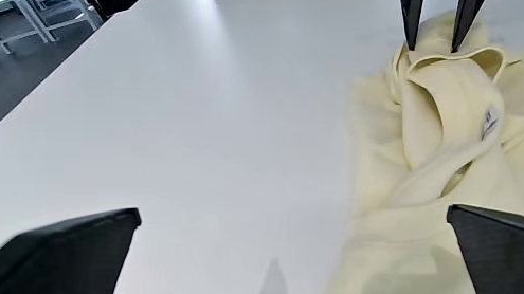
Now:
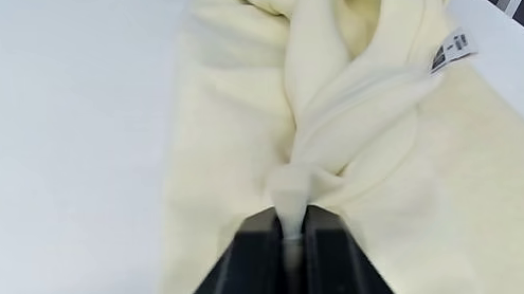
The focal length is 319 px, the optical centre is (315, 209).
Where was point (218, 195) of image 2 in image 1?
[426, 202]
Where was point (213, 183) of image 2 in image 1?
[422, 195]
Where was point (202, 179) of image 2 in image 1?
[415, 193]
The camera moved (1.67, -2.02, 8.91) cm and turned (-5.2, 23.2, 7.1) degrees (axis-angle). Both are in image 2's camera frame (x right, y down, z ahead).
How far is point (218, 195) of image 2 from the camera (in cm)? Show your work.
In image 1: (426, 202)
Lens distortion: small
Corrected for the turn = (426, 202) rotated by (5.2, -23.2, -7.1) degrees = (290, 168)
Disparity in x = 290 − 218 = 72 px
Pixels from centre = 290 − 315 = -25 px
Depth = (focal length × move right − pixels from centre × move ahead) ÷ disparity = (319 × 1.67 − (-25) × 8.91) ÷ 72 = (532.73 − (-222.75)) ÷ 72 = 755.48 ÷ 72 = 10.5 cm
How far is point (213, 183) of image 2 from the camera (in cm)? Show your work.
In image 1: (422, 195)
Lens distortion: small
Corrected for the turn = (422, 195) rotated by (5.2, -23.2, -7.1) degrees = (285, 162)
Disparity in x = 285 − 213 = 72 px
Pixels from centre = 285 − 315 = -30 px
Depth = (focal length × move right − pixels from centre × move ahead) ÷ disparity = (319 × 1.67 − (-30) × 8.91) ÷ 72 = (532.73 − (-267.3)) ÷ 72 = 800.03 ÷ 72 = 11.1 cm
